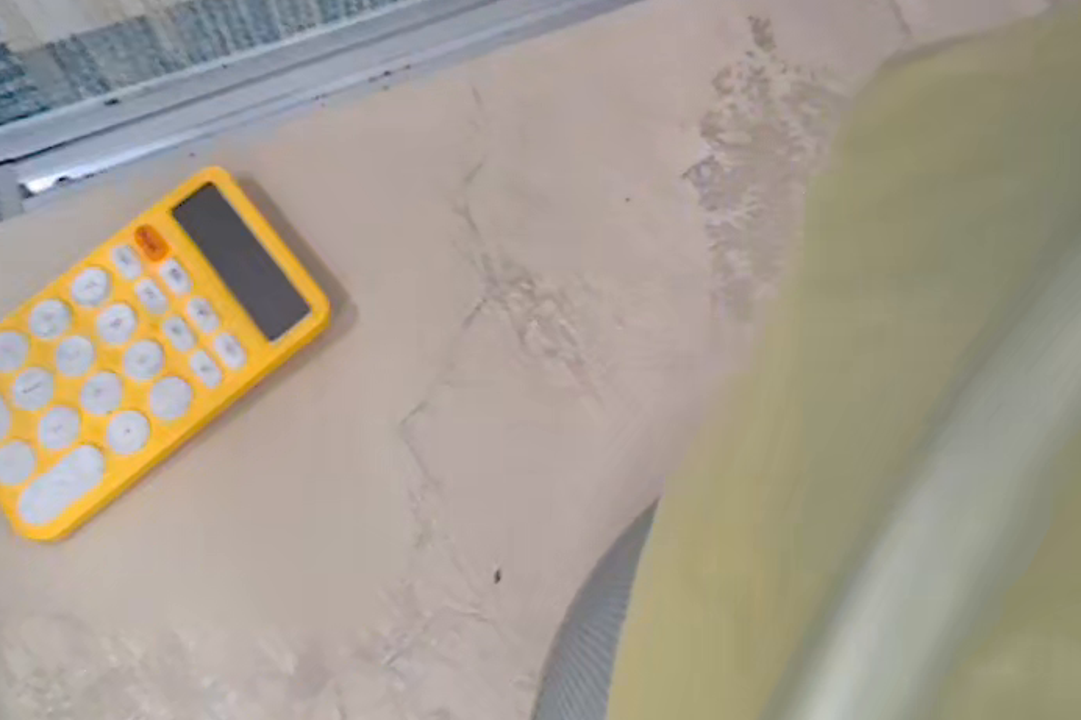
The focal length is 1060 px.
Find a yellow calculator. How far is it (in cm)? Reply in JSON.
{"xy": [128, 353], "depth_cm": 41.1}
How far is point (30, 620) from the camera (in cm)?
39.0
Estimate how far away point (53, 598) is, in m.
0.393
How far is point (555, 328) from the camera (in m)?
0.431
